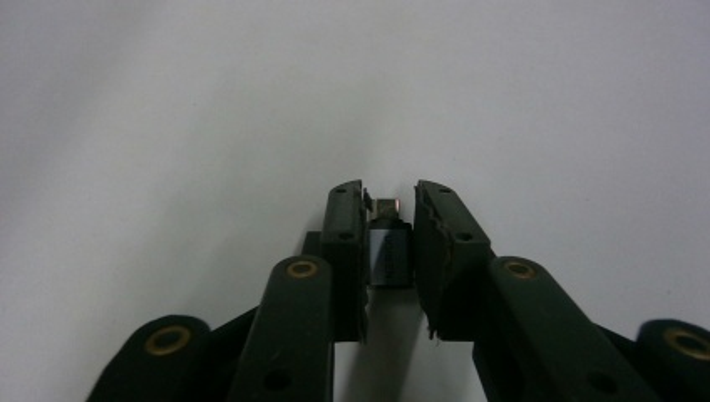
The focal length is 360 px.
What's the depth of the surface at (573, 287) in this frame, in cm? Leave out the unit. 10.7
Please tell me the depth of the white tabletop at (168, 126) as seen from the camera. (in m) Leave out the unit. 0.125
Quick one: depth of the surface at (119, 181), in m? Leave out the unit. 0.117
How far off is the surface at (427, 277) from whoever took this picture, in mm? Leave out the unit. 81
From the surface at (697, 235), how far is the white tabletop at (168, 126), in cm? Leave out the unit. 17.6
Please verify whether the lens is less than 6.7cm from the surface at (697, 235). nope
